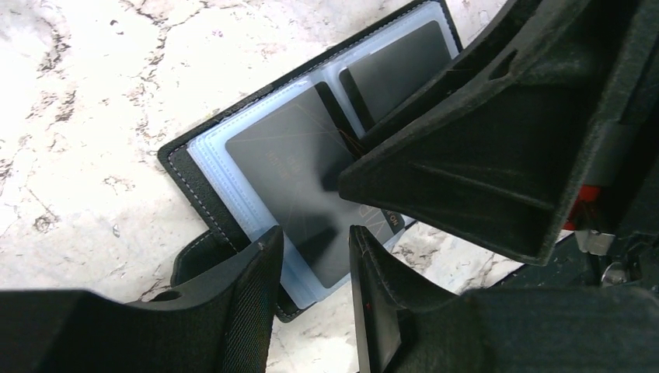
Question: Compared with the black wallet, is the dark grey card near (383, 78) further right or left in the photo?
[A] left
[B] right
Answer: [B] right

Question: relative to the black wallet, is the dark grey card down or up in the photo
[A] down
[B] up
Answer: [B] up

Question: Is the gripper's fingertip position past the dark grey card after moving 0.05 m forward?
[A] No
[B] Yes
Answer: [A] No

